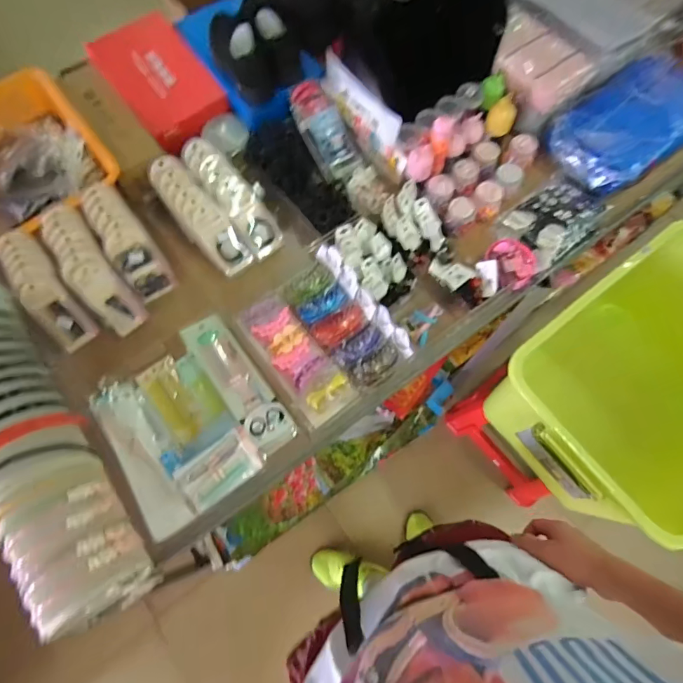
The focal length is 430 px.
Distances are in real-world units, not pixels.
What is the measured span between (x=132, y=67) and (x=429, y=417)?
1.225 metres

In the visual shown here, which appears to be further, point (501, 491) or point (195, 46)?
point (501, 491)

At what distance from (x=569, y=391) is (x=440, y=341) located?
29.52 inches

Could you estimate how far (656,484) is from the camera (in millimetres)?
1189

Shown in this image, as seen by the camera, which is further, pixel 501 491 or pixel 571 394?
pixel 501 491

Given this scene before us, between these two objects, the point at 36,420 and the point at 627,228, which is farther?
the point at 627,228

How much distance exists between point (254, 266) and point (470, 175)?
531 mm

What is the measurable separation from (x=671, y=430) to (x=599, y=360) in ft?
0.813

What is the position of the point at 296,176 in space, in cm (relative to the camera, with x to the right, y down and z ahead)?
(-9.6, -35.6, 91.6)

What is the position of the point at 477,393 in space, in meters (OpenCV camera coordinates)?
(0.478, 0.184, 1.498)

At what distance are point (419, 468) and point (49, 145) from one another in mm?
1616

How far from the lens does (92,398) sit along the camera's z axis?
0.759 meters

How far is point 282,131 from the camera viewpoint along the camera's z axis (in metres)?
0.889

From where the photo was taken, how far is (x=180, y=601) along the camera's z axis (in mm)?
1432

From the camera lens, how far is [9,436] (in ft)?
2.127

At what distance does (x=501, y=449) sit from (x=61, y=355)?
125.9 cm

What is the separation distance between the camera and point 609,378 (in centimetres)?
123.9

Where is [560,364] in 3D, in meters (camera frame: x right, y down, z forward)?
(0.686, 0.074, 1.331)

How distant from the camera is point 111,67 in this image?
0.958 m

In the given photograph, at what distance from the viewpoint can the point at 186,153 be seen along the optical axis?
875mm

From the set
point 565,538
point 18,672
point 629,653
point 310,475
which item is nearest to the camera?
point 629,653

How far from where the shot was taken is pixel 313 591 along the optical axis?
4.592 ft

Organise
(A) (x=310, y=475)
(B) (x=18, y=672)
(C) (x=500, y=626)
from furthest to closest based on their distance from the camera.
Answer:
(B) (x=18, y=672), (A) (x=310, y=475), (C) (x=500, y=626)
